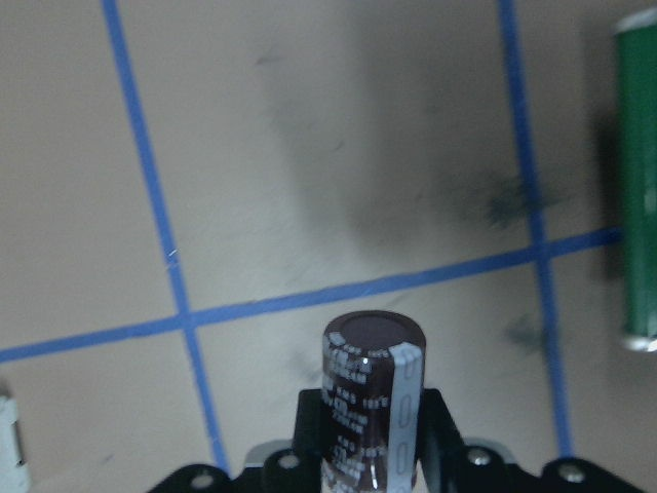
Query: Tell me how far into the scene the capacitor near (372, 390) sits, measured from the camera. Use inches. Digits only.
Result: 5.2
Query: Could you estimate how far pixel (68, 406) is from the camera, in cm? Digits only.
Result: 35.0
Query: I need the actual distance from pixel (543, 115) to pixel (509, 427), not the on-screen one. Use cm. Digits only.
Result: 21.0
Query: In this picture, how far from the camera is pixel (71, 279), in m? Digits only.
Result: 0.335
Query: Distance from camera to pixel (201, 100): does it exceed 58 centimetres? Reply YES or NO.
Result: NO.
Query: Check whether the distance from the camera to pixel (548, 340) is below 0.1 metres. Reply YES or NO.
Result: NO.
